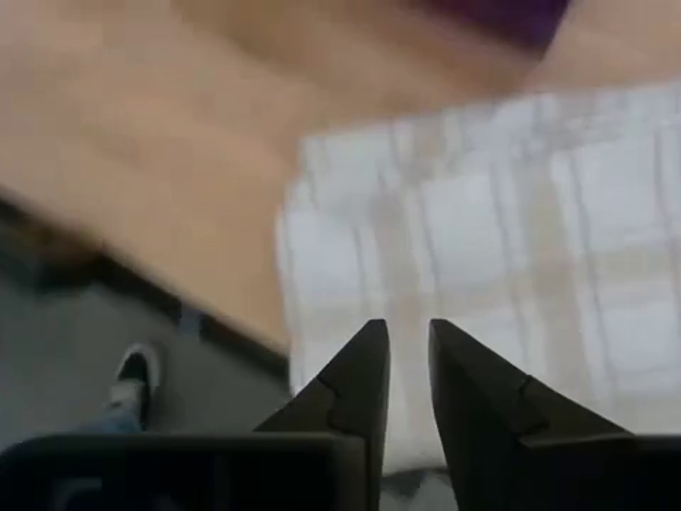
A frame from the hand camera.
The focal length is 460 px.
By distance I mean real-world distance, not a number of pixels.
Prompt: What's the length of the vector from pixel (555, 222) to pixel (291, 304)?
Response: roughly 14.3cm

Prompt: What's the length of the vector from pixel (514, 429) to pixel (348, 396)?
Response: roughly 2.4cm

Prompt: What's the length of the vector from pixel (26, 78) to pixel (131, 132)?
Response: roughly 8.4cm

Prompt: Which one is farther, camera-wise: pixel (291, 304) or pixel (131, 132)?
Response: Pixel (131, 132) is deeper.

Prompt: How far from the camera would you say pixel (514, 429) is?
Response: The camera is 6.0cm from pixel (514, 429).

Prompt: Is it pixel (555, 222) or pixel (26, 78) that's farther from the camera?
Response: The more distant is pixel (26, 78).

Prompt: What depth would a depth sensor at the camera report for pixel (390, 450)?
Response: 22.7cm from the camera.

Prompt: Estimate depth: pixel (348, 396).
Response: Estimated at 6.8cm.

